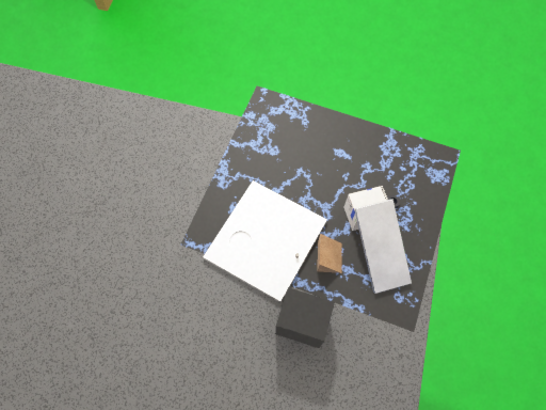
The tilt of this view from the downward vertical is 23°.
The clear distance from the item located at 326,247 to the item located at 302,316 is 7.1 centimetres.
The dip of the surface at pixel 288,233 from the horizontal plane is 0°.
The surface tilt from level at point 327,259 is 46°.
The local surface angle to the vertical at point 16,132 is 90°.
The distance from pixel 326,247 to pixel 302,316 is 16.6 centimetres.
